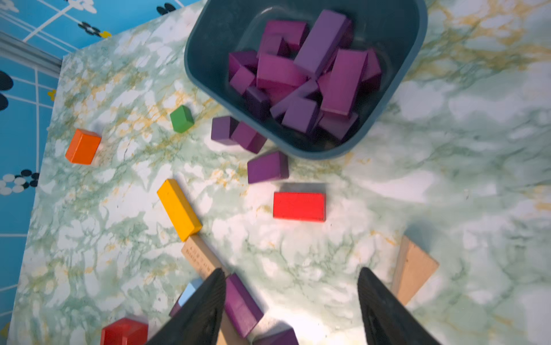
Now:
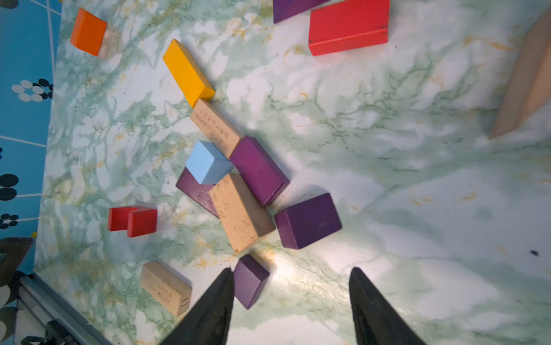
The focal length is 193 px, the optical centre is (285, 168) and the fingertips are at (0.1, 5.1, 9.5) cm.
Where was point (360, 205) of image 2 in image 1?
[314, 341]
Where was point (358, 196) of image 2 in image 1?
[312, 333]
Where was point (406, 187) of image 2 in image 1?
[344, 330]
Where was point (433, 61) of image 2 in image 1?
[354, 241]
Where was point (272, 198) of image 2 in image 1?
[250, 332]
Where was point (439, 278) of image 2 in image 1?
out of view
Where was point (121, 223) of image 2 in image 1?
[114, 341]
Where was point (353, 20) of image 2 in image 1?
[302, 208]
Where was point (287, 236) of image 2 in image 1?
out of view
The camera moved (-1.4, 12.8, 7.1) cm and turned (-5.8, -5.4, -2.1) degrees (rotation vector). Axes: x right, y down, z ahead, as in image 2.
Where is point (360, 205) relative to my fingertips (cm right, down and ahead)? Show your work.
In image 1: (314, 341)
Lens distortion: small, but non-square pixels can throw off triangulation
Depth by eye ≈ 15.2 cm
Right of the camera ≈ 5.9 cm
Down from the camera ≈ 2.7 cm
Offset = (right, down, depth) - fingertips = (5.9, 2.7, 15.2) - (0.1, 5.1, 9.5) = (5.8, -2.4, 5.7) cm
Would the fingertips close on that exact spot? no
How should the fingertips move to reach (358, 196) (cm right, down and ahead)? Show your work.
In image 1: (312, 333)
Lens distortion: small, but non-square pixels can throw off triangulation
Depth by eye ≈ 15.3 cm
Right of the camera ≈ 5.7 cm
Down from the camera ≈ 2.0 cm
Offset = (right, down, depth) - fingertips = (5.7, 2.0, 15.3) - (0.1, 5.1, 9.5) = (5.6, -3.1, 5.8) cm
Would the fingertips close on that exact spot? no
